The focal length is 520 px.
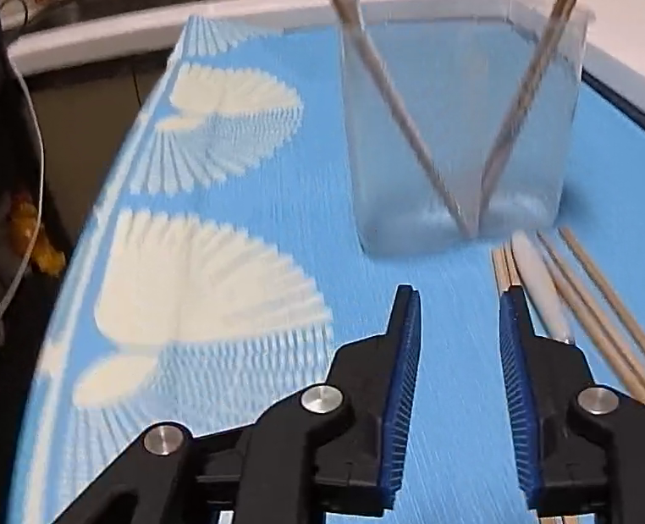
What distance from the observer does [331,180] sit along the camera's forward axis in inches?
16.14

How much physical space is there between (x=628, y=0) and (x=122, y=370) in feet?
2.848

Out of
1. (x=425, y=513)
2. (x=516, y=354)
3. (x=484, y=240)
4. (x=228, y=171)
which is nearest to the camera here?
(x=516, y=354)

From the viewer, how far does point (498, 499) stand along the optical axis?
0.205 m

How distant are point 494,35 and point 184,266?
9.45 inches

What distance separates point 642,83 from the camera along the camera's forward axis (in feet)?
1.372

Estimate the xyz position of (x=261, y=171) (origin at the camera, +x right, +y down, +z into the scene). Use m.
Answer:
(-0.052, -0.073, 0.428)

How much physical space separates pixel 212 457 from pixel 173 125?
0.449 m

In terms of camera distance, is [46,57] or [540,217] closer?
[540,217]

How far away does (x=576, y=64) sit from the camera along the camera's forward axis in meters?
0.266

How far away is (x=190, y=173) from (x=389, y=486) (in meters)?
0.389

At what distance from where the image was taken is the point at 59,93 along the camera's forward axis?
2.372 ft

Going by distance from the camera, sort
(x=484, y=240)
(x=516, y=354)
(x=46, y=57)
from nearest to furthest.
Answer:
(x=516, y=354) < (x=484, y=240) < (x=46, y=57)

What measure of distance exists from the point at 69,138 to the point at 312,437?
33.09 inches

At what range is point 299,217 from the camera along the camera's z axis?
376 millimetres

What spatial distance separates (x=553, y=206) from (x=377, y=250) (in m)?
0.127

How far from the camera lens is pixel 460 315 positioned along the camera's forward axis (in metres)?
0.292

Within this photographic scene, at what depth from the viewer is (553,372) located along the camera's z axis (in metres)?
0.087

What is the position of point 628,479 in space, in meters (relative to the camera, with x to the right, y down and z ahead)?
(0.039, 0.032, 0.059)

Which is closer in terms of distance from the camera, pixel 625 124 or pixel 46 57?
pixel 625 124

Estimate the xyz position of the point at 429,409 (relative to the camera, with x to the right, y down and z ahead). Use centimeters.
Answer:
(4.9, 7.4, 24.9)

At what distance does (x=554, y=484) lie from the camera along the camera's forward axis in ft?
0.213

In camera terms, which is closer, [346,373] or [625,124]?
[346,373]
